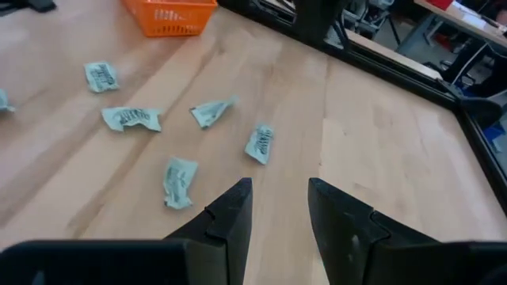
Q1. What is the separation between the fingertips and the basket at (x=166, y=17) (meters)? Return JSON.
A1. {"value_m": 0.339}

